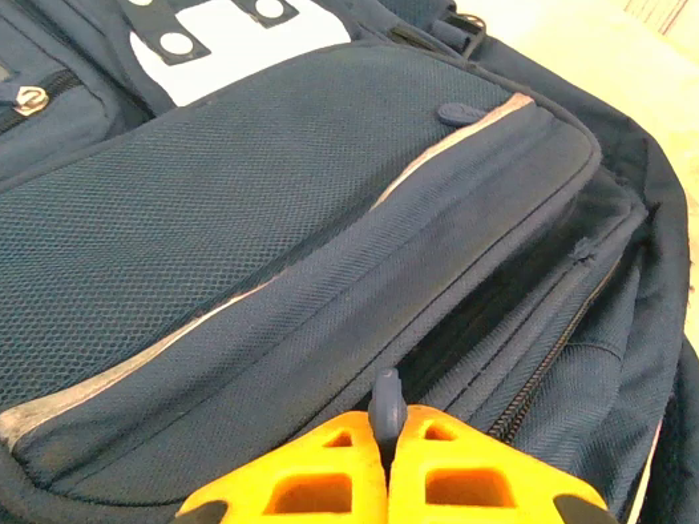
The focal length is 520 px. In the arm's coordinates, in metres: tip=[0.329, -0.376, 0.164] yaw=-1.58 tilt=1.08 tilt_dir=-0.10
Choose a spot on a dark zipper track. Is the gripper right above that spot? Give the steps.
Dark zipper track: at (63, 80)
Where the gripper would land: (392, 443)
Offset right in the picture ~ -0.137 m
Offset up in the picture ~ 0.167 m
Picture right, in the arm's axes = (cos(yaw), sin(yaw)) = (cos(-1.58), sin(-1.58)) = (-0.009, -1.000)
Picture up, in the arm's axes = (-sin(yaw), cos(yaw)) = (1.000, -0.009)
Move = offset right * picture right + offset up * picture up = -0.137 * (-0.009, -1.000) + 0.167 * (1.000, -0.009) = (0.168, 0.135) m
Goal = tip + move = (0.329, -0.376) + (0.168, 0.135) = (0.497, -0.241) m
Length of the move = sqrt(0.168**2 + 0.135**2) = 0.216 m
Lined up (within 0.02 m)? 0.216 >= 0.02, so no
